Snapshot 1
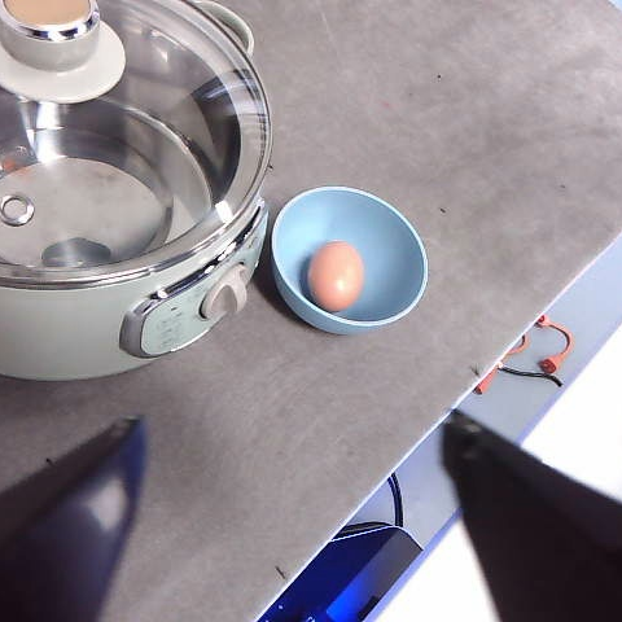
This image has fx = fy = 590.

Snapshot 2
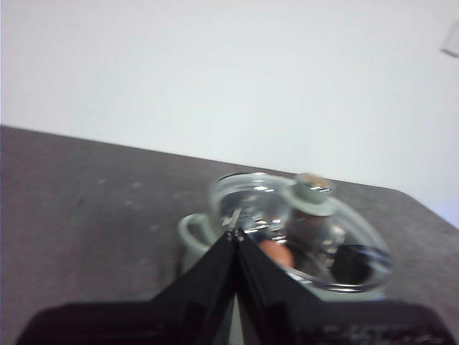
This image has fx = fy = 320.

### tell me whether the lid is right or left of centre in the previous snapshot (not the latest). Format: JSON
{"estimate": "left"}

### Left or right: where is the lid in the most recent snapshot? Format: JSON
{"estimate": "right"}

